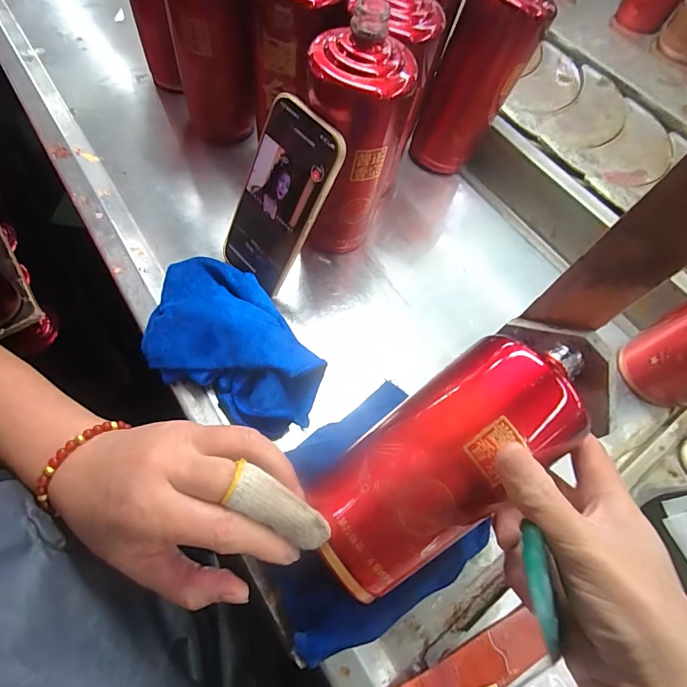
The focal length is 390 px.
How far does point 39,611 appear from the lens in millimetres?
173

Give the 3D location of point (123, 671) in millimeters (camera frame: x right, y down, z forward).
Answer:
(-113, 169, 190)

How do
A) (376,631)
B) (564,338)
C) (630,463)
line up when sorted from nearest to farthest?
(376,631) → (564,338) → (630,463)

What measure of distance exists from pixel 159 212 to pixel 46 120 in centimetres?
19.9

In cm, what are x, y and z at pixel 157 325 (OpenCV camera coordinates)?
(-16.1, -1.5, 33.1)

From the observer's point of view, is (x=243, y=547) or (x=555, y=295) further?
(x=555, y=295)

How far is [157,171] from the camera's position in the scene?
0.449 metres

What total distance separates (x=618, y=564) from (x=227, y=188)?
1.517ft

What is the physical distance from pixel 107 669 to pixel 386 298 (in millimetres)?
353

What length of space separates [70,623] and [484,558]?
0.902 feet

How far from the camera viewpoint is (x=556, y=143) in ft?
1.636

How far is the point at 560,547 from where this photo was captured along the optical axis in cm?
18.3

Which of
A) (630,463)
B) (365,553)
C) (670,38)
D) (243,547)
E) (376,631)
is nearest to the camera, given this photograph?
(243,547)

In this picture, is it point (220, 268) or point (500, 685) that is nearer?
point (500, 685)

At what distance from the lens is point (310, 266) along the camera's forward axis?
419 millimetres

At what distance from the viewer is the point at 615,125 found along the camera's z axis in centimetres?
52.3

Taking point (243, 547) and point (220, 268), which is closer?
point (243, 547)

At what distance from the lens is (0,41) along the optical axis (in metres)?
0.505

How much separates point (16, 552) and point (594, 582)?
27.5 cm

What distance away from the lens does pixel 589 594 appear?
175 millimetres

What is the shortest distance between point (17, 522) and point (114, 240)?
0.280m

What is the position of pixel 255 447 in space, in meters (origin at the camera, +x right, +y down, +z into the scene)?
(-0.048, 0.057, 0.209)

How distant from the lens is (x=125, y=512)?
0.588 ft
